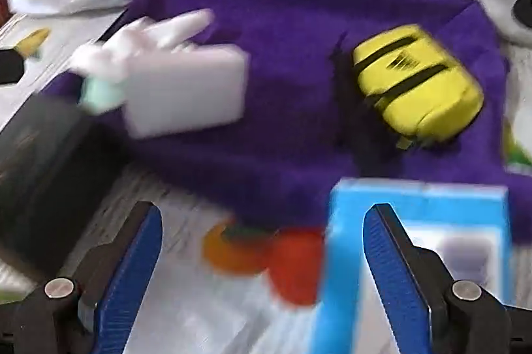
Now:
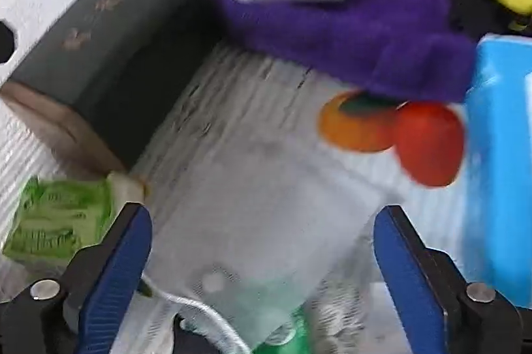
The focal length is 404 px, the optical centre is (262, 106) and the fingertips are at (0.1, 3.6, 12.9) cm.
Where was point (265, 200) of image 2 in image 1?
[154, 315]
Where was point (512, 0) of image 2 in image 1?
[398, 119]
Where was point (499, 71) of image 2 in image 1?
[343, 222]
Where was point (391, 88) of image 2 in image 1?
[271, 215]
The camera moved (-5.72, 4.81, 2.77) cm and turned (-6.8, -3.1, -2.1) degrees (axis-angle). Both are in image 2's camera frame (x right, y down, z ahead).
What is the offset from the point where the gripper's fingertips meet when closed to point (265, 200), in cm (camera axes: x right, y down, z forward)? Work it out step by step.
Match in image 1: (154, 315)
Lens distortion: too large to triangulate
Depth by eye ≈ 19.8 cm
Right of the camera = (x - centre x) · depth / focal length = (265 - 262) · 19.8 / 404 = 0.1 cm
Down from the camera = (y - centre y) · depth / focal length = (200 - 106) · 19.8 / 404 = 4.6 cm
From the fingertips = (right, down, depth) - fingertips = (0.1, 4.6, 19.8) - (0.1, 3.6, 12.9) = (0.0, 1.0, 6.9) cm
Between the fingers? no
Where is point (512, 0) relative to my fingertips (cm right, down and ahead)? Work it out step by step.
Match in image 1: (398, 119)
Lens distortion: too large to triangulate
Depth by eye ≈ 20.9 cm
Right of the camera ≈ 15.4 cm
Down from the camera ≈ -6.5 cm
From the fingertips = (right, down, depth) - fingertips = (15.4, -6.5, 20.9) - (0.1, 3.6, 12.9) = (15.3, -10.1, 8.0) cm
Between the fingers? no
